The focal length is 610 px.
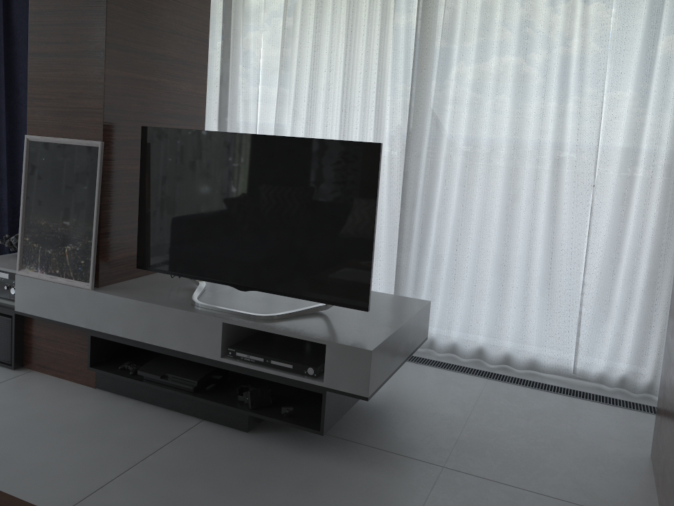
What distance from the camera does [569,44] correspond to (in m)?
3.25

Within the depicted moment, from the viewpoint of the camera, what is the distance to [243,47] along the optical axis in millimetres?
4107

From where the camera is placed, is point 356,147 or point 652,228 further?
point 652,228

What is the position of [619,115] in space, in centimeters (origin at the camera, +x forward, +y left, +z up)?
(326, -154, 75)

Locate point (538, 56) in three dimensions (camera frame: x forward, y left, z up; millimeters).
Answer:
(3402, -1157, 1125)

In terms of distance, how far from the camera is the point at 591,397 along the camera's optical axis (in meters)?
3.41

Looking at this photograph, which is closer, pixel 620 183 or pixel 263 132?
pixel 620 183

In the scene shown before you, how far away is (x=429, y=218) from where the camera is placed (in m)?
3.76

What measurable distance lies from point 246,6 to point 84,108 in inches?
67.0

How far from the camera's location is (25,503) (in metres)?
1.57

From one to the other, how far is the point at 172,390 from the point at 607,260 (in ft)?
7.83

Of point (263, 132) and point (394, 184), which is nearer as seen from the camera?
point (394, 184)

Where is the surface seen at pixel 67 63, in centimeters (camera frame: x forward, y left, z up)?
(283, 128, 90)

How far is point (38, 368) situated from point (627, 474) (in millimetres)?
2819

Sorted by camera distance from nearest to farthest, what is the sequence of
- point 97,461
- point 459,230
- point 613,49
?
point 97,461 → point 613,49 → point 459,230

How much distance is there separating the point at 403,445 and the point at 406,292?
52.7 inches

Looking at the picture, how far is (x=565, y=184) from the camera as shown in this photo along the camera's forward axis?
11.3ft

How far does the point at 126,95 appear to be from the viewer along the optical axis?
9.51 feet

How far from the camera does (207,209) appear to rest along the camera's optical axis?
111 inches

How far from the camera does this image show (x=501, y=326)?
3659 mm

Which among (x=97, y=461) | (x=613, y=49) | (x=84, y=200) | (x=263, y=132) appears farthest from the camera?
(x=263, y=132)

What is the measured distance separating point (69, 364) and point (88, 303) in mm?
399

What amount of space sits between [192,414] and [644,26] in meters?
3.03
